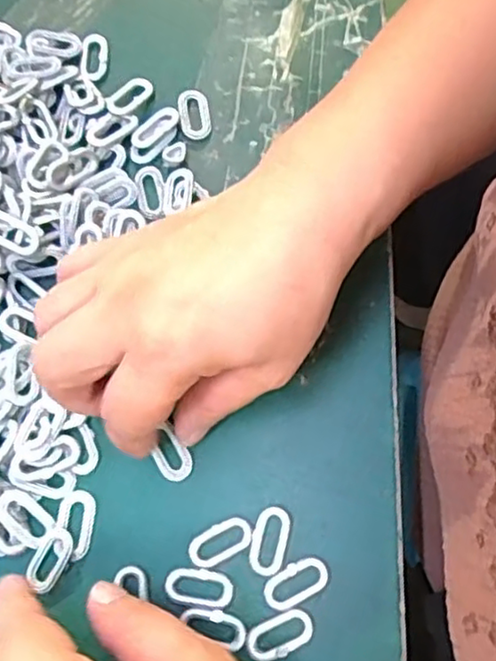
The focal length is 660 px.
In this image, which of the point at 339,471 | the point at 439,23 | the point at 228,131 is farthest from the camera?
the point at 228,131

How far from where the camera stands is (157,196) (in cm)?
31.7

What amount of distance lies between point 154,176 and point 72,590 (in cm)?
18.5

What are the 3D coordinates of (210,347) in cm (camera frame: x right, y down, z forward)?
(-1.2, 0.6, 22.0)

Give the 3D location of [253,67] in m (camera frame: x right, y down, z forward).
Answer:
(0.004, -0.132, 0.332)

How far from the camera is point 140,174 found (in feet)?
1.06

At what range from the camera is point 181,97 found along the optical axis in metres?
0.33

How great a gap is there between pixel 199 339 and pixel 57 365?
0.06 metres

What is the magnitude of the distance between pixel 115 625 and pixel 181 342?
104 mm

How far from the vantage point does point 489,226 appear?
0.694 feet

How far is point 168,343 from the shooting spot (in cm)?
21.7

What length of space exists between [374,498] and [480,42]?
7.13 inches

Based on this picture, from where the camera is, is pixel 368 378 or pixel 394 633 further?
pixel 368 378

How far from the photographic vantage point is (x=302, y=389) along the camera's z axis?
287 millimetres

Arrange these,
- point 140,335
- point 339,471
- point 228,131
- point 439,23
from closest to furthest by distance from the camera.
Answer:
1. point 140,335
2. point 439,23
3. point 339,471
4. point 228,131

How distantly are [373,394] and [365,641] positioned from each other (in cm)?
9.7

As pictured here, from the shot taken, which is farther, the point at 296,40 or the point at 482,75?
the point at 296,40

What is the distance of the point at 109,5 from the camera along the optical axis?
355 mm

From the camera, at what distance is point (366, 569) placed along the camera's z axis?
261 mm

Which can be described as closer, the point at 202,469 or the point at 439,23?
the point at 439,23

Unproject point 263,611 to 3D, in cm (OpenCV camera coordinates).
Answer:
(0.7, 11.1, 26.2)

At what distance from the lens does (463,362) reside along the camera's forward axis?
0.24 metres

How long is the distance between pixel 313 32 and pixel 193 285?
185 mm
